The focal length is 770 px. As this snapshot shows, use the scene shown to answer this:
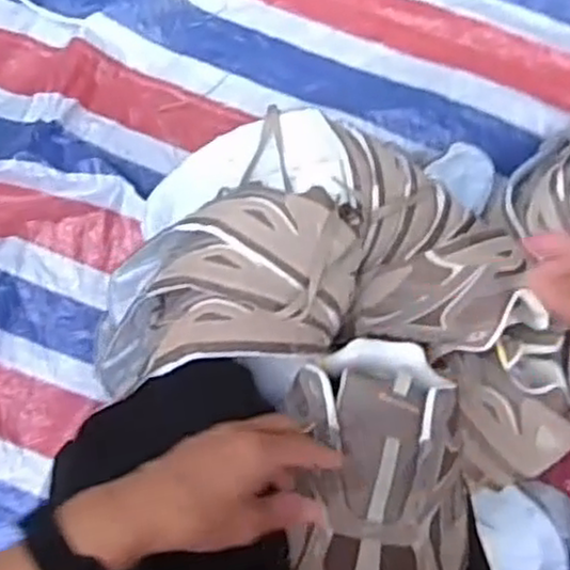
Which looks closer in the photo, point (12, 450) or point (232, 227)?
point (232, 227)

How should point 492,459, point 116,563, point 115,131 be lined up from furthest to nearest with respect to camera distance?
point 115,131 > point 492,459 > point 116,563

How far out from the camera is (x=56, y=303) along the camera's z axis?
0.94 metres

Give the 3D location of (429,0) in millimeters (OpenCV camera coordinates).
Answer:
(199, -392, 1067)

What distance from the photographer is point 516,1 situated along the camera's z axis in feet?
3.48

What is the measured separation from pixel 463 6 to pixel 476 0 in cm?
1.9

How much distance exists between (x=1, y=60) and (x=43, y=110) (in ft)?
0.36

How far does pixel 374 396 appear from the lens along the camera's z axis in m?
0.59

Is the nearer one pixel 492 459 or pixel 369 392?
pixel 369 392

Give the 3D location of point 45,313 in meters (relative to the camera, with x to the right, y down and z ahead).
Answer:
(-0.292, 0.034, 0.930)

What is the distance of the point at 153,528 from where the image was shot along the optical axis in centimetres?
42.0

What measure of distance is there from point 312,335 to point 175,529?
0.723 feet

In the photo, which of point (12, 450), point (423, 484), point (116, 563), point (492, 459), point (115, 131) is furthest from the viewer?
point (115, 131)

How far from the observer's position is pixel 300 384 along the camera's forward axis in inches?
23.89

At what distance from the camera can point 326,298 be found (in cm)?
60.6

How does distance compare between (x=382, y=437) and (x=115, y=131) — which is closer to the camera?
(x=382, y=437)

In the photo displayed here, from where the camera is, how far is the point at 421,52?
1.06 m

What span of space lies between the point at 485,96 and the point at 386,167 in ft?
1.29

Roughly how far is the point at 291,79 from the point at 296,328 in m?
0.53

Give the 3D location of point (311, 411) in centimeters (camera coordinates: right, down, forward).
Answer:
(1.9, 9.5, 58.7)

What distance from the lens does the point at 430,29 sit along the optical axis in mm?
1064

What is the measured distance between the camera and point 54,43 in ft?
3.31

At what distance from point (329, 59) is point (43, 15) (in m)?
0.39
